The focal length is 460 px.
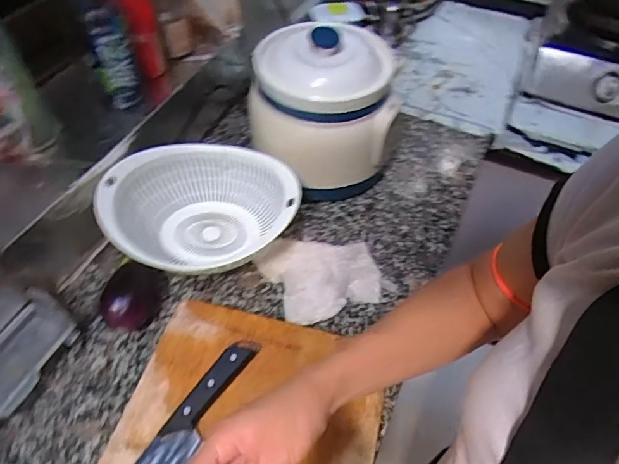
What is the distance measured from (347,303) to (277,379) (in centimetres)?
14.8

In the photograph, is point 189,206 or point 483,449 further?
point 189,206

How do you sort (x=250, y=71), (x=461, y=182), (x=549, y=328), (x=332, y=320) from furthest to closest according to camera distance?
1. (x=250, y=71)
2. (x=461, y=182)
3. (x=332, y=320)
4. (x=549, y=328)

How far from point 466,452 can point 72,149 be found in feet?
2.08

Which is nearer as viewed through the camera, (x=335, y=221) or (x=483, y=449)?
(x=483, y=449)

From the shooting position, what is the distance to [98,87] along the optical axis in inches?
29.25

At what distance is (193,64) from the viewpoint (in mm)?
784

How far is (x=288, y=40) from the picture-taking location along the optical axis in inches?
26.76

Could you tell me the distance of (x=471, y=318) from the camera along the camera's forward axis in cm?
40.4

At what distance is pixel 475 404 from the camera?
295mm

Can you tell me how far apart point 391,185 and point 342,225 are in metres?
0.13

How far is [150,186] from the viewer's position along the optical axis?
72.0 cm

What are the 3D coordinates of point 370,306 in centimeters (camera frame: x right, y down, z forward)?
(8.8, 10.6, 65.1)

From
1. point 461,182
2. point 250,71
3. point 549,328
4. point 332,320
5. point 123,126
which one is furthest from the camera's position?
point 250,71

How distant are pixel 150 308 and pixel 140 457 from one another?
194 mm

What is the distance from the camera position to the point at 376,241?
722 mm

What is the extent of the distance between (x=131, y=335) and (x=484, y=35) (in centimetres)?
105.7

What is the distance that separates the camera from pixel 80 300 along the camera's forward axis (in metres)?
0.65

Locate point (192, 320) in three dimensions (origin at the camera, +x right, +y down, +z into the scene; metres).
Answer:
(-0.156, 0.119, 0.610)

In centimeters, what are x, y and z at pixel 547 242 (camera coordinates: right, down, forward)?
(16.1, 0.7, 30.5)

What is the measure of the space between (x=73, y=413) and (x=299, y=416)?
0.38 metres

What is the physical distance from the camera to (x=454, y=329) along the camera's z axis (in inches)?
15.76

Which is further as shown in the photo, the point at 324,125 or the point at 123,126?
the point at 123,126
